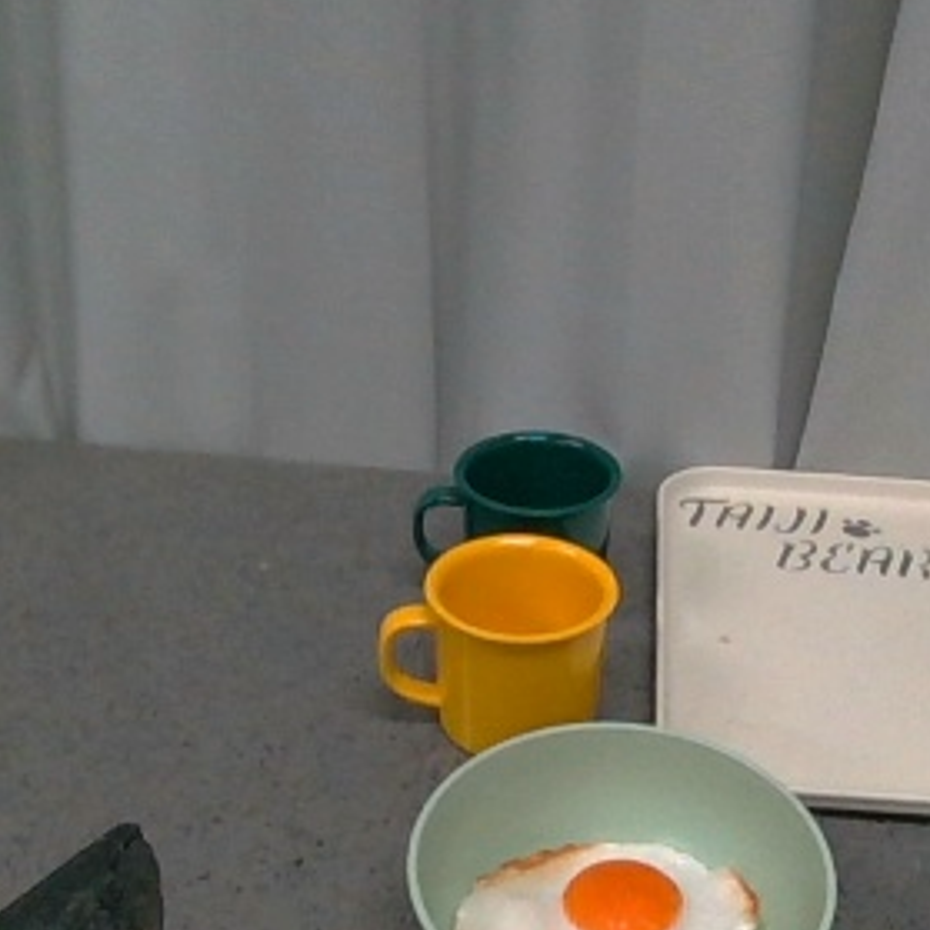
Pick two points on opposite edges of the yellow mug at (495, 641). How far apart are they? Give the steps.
True span ≈ 8.7 cm
Endpoints: (385, 620), (601, 662)
Span in pixels = sqrt((601 - 385)^2 + (662 - 620)^2) = 220 px
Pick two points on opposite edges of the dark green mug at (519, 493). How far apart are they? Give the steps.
True span ≈ 9.0 cm
Endpoints: (422, 499), (619, 488)
Span in pixels = sqrt((619 - 422)^2 + (499 - 488)^2) = 197 px
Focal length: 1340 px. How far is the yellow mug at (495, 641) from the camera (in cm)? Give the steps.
Distance = focal length * true span / span in pixels = 1340 * 8.7 / 220 = 53.0 cm
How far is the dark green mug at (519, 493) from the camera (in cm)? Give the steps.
Distance = focal length * true span / span in pixels = 1340 * 9.0 / 197 = 61.2 cm
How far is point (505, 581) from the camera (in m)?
0.556
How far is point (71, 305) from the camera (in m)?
0.729
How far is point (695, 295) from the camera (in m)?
0.685
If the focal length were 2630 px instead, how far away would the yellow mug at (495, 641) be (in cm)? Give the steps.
Distance = focal length * true span / span in pixels = 2630 * 8.7 / 220 = 104.0 cm
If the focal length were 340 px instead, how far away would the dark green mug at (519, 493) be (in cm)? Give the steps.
Distance = focal length * true span / span in pixels = 340 * 9.0 / 197 = 15.5 cm
